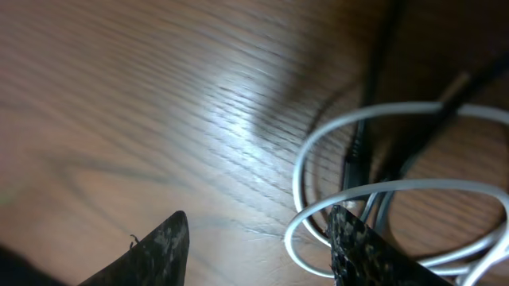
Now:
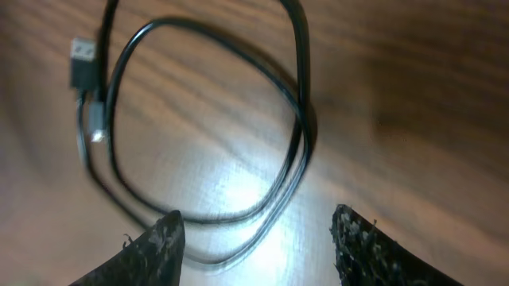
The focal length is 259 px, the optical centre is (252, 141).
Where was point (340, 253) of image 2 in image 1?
on the gripper
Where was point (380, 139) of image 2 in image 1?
out of view
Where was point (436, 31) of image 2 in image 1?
out of view
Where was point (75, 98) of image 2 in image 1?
out of view
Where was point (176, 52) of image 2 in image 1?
out of view
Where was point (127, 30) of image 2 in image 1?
out of view
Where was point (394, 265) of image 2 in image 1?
on the gripper
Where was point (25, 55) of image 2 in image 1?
out of view
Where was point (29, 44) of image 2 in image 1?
out of view
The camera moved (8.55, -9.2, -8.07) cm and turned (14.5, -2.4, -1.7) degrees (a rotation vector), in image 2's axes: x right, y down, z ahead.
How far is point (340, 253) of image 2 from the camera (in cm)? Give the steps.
In image 1: it moves with the camera, so can't triangulate
Depth ≈ 9.6 cm
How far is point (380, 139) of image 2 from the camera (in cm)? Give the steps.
In image 1: out of view, so can't triangulate
Depth ≈ 12.5 cm
